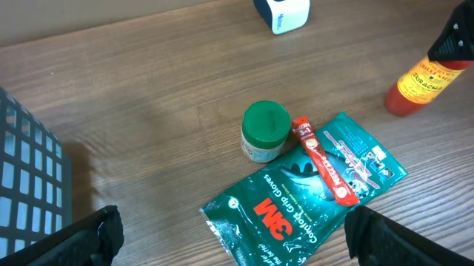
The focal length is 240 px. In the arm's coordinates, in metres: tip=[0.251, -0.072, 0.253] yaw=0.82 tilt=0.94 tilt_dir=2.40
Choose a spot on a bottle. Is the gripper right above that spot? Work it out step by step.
Bottle: at (420, 85)
Where the gripper would land: (238, 246)
Offset right in the picture ≈ 0.273 m
Offset up in the picture ≈ 0.218 m
Picture right, in the arm's axes = (cos(yaw), sin(yaw)) = (cos(0.82), sin(0.82)) = (0.682, 0.731)
Picture up, in the arm's axes = (-sin(yaw), cos(yaw)) = (-0.731, 0.682)
Move = offset right × picture right + offset up × picture up = 0.273 × (0.682, 0.731) + 0.218 × (-0.731, 0.682) = (0.027, 0.348) m
New position = tip + move = (0.251, -0.072) + (0.027, 0.348) = (0.278, 0.276) m
Length of the move = √(0.027² + 0.348²) = 0.349 m
Lined up (within 0.02 m)? 0.349 ≥ 0.02, so no
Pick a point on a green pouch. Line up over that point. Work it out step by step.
Green pouch: at (274, 216)
Where the gripper would land: (238, 246)
Offset right in the picture ≈ 0.049 m
Offset up in the picture ≈ 0.038 m
Picture right, in the arm's axes = (cos(yaw), sin(yaw)) = (cos(0.82), sin(0.82)) = (0.682, 0.731)
Picture up, in the arm's axes = (-sin(yaw), cos(yaw)) = (-0.731, 0.682)
Move = offset right × picture right + offset up × picture up = 0.049 × (0.682, 0.731) + 0.038 × (-0.731, 0.682) = (0.006, 0.062) m
New position = tip + move = (0.251, -0.072) + (0.006, 0.062) = (0.257, -0.010) m
Length of the move = √(0.006² + 0.062²) = 0.062 m
Already lined up (within 0.02 m)? 0.062 ≥ 0.02, so no
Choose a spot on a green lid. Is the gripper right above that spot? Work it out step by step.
Green lid: at (267, 122)
Where the gripper would land: (238, 246)
Offset right in the picture ≈ 0.039 m
Offset up in the picture ≈ 0.151 m
Picture right, in the arm's axes = (cos(yaw), sin(yaw)) = (cos(0.82), sin(0.82)) = (0.682, 0.731)
Picture up, in the arm's axes = (-sin(yaw), cos(yaw)) = (-0.731, 0.682)
Move = offset right × picture right + offset up × picture up = 0.039 × (0.682, 0.731) + 0.151 × (-0.731, 0.682) = (-0.084, 0.131) m
New position = tip + move = (0.251, -0.072) + (-0.084, 0.131) = (0.167, 0.059) m
Length of the move = √((-0.084)² + 0.131²) = 0.156 m
Lined up (within 0.02 m)? 0.156 ≥ 0.02, so no
